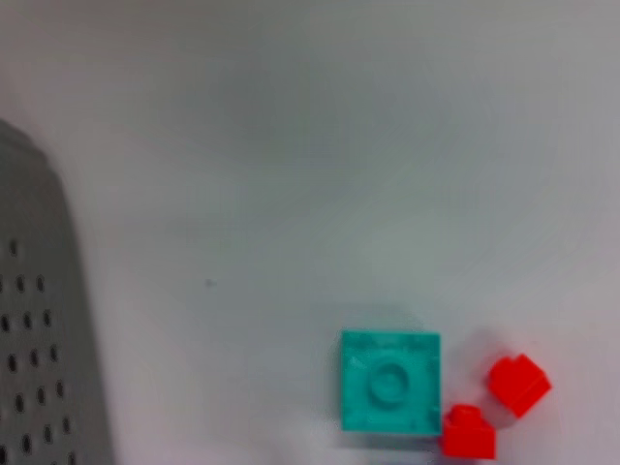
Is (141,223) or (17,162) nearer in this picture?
(17,162)

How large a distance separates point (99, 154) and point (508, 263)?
151 millimetres

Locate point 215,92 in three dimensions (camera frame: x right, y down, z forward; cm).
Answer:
(-3.2, -5.3, 21.6)

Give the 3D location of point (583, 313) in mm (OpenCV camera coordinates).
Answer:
(93, 25, 197)

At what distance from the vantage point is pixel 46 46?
0.22m

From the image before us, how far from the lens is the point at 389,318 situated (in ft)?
0.67

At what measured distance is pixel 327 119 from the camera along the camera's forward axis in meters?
0.21

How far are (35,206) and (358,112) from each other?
110mm

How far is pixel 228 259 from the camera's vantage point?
0.692ft

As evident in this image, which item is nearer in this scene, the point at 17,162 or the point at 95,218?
the point at 17,162

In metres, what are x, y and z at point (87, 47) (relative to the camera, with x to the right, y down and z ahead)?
(-0.080, -0.070, 0.223)

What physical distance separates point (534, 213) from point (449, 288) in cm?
3.8

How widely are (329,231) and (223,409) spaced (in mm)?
73

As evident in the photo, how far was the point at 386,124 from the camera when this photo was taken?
20.8 centimetres

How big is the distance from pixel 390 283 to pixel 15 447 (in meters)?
0.12

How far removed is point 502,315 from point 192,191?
0.12m

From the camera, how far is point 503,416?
0.650ft

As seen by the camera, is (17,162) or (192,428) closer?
(17,162)

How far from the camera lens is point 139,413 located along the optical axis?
210 millimetres

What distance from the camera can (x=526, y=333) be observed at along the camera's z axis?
199 mm

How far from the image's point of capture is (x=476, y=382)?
7.85 inches
